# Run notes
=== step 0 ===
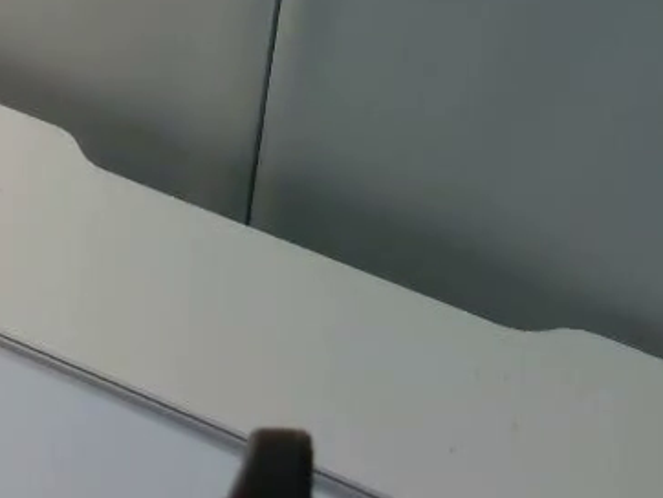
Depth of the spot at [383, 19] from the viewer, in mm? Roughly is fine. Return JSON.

{"result_mm": 747}

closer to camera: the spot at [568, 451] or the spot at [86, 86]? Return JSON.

{"result": "spot at [568, 451]"}

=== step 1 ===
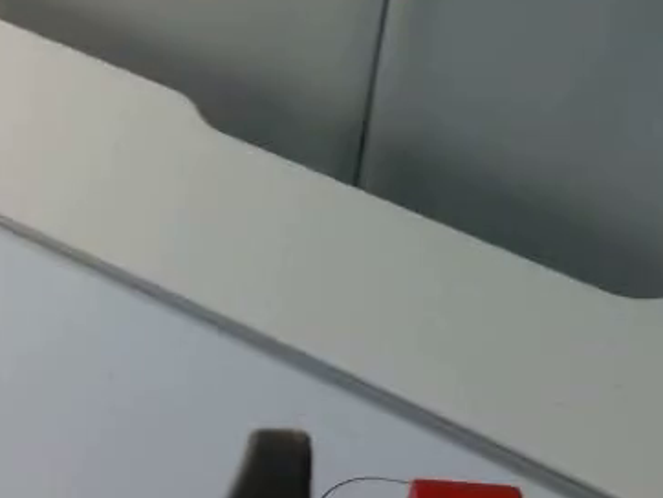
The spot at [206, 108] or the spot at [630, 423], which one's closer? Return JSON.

{"result": "spot at [630, 423]"}

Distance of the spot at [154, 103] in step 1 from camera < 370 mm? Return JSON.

{"result": false}

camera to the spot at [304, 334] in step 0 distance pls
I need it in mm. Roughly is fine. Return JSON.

{"result_mm": 731}

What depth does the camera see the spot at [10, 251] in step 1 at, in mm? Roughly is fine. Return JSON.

{"result_mm": 724}

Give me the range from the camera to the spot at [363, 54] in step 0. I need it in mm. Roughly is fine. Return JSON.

{"result_mm": 769}

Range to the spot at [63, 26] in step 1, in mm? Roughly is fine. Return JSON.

{"result_mm": 1002}

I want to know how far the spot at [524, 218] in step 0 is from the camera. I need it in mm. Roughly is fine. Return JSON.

{"result_mm": 790}

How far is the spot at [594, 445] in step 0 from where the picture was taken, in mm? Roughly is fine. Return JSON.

{"result_mm": 701}

